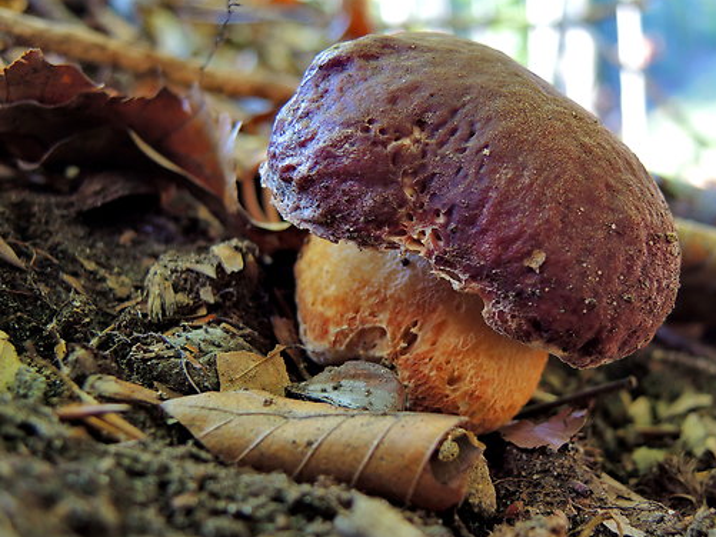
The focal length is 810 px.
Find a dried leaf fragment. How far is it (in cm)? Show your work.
Location: (337, 443)
Endpoints: (163, 409), (480, 460)
Span in pixels = sqrt((480 - 163)^2 + (460 - 409)^2) = 321 px
Real span ≈ 5.2 cm
Distance from the camera = focal length * real span / span in pixels = 810 * 5.2 / 321 = 13.1 cm
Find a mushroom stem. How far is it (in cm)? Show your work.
Location: (410, 332)
Endpoints: (296, 266), (528, 397)
Span in pixels = sqrt((528 - 296)^2 + (397 - 266)^2) = 266 px
Real span ≈ 5.2 cm
Distance from the camera = focal length * real span / span in pixels = 810 * 5.2 / 266 = 15.8 cm
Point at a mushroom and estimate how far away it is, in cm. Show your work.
Location: (465, 222)
Endpoints: (290, 102), (642, 344)
Span in pixels = sqrt((642 - 290)^2 + (344 - 102)^2) = 427 px
Real span ≈ 7.5 cm
Distance from the camera = focal length * real span / span in pixels = 810 * 7.5 / 427 = 14.2 cm
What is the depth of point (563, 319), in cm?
13.7
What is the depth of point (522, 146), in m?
0.137
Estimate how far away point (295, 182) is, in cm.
14.4
